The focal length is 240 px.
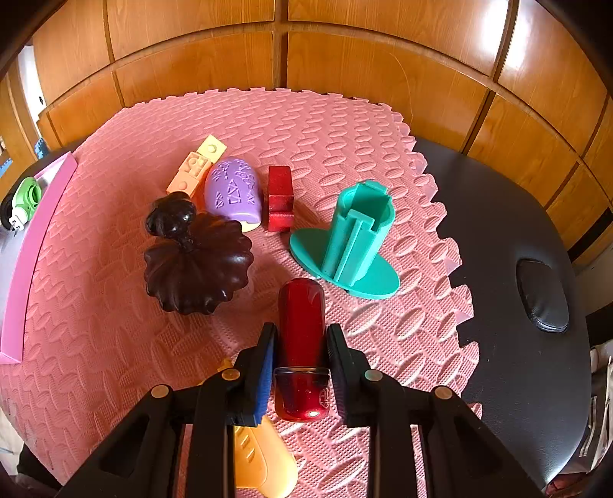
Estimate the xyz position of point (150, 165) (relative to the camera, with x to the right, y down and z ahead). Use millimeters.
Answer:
(-168, -114, 205)

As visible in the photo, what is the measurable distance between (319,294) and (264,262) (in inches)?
1.92

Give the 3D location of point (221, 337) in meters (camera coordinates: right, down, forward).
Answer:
(-0.046, 0.040, 0.126)

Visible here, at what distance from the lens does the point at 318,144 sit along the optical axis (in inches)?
9.10

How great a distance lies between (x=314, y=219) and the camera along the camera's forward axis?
6.88 inches

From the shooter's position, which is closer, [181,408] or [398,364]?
[181,408]

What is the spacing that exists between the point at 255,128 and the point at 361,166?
0.449 ft

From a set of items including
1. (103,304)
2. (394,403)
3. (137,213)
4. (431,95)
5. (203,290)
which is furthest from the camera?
(431,95)

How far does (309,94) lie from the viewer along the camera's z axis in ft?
1.038

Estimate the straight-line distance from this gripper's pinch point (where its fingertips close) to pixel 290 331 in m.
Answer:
0.024

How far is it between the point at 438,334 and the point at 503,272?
0.119m

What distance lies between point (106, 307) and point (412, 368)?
209 millimetres

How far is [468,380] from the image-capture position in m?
0.117

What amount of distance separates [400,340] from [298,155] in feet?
0.622

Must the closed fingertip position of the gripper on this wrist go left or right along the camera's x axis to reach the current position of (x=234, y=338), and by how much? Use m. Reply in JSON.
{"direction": "left", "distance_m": 0.039}

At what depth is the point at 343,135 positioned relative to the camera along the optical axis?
0.248m

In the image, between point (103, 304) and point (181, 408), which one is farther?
point (103, 304)

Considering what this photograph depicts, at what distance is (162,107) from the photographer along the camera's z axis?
296 millimetres

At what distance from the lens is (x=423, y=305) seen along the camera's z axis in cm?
14.4

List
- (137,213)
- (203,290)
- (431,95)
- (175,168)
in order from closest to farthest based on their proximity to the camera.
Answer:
(203,290), (137,213), (175,168), (431,95)

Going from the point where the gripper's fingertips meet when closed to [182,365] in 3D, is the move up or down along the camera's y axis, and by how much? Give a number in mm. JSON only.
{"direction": "down", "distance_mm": 19}

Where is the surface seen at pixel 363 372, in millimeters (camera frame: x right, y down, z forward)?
(23, 39, 80)

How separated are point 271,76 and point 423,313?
42.8 cm

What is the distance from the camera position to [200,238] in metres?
0.114

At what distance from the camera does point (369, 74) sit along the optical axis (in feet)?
0.942

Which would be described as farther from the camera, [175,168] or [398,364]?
[175,168]

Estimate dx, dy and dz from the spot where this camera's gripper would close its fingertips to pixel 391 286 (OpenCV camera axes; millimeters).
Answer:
(56, -25, 13)
